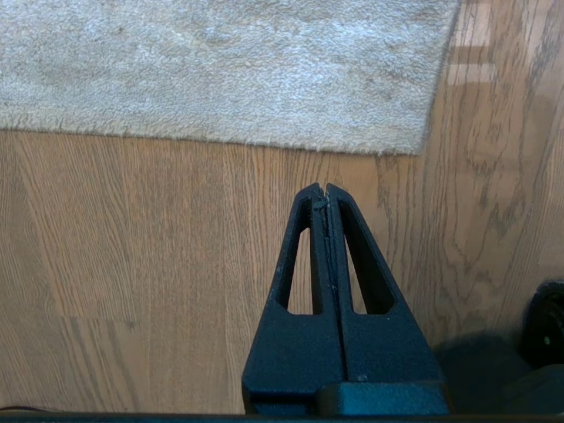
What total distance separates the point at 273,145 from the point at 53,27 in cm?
26.5

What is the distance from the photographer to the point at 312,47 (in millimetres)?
395

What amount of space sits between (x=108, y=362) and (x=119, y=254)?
21.6 cm

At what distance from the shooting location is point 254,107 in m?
0.422

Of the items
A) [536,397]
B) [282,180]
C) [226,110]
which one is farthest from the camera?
[282,180]

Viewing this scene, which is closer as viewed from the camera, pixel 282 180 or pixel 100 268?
pixel 282 180

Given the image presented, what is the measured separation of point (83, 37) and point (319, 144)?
0.278 m

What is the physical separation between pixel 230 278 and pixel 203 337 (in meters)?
0.121

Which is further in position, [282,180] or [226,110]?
[282,180]

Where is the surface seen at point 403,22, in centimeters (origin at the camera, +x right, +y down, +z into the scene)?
(12.3, -19.0, 37.9)

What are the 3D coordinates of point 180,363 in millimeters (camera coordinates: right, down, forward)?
(-165, 246, 605)

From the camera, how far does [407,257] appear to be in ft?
1.654

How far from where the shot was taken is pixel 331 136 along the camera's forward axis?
1.369 feet

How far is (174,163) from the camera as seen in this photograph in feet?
1.537

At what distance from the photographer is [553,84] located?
1.332 ft

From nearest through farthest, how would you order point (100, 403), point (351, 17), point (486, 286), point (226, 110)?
point (351, 17)
point (226, 110)
point (486, 286)
point (100, 403)

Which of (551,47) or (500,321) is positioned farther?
(500,321)

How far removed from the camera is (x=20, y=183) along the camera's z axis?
0.497 m

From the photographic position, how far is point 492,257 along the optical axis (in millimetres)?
496

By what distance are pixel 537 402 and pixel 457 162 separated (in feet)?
0.855

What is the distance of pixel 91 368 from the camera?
0.629 m

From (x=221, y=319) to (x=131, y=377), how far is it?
20.9 cm

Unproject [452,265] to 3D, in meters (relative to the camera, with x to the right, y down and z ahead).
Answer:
(0.231, 0.073, 0.504)
